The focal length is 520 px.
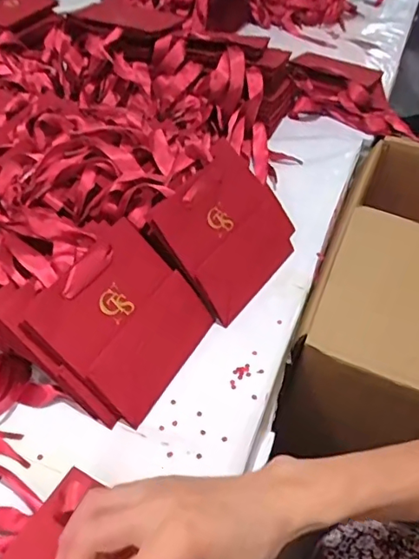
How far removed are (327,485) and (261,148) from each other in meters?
0.47

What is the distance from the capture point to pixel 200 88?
687 mm

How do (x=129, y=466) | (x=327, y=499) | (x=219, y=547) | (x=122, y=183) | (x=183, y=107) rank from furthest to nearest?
(x=183, y=107)
(x=122, y=183)
(x=129, y=466)
(x=327, y=499)
(x=219, y=547)

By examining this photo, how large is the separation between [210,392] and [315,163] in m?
0.37

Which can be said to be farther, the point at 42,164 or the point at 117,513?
the point at 42,164

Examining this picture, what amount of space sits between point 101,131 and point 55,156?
5.6cm

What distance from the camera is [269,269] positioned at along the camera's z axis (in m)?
0.57

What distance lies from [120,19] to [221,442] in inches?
27.92

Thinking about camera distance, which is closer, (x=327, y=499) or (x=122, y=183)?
(x=327, y=499)

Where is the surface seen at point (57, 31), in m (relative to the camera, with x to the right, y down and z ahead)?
(-0.214, -0.349, 0.747)

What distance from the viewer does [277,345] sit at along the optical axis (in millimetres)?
518

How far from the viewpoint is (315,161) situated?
704 millimetres

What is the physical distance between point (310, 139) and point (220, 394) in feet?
1.40

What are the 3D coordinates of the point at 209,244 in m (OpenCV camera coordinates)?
(0.000, -0.035, 0.529)

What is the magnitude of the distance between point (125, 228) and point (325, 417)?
28.3 centimetres

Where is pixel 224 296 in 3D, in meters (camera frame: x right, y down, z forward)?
(0.015, 0.017, 0.528)

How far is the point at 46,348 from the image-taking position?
1.413ft

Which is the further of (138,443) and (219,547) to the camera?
(138,443)

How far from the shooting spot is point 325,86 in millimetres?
797

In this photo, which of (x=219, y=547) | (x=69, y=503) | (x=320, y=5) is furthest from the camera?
(x=320, y=5)

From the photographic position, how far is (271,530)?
0.31m

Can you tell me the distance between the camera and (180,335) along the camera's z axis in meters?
0.51

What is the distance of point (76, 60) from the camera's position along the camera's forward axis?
72.9cm
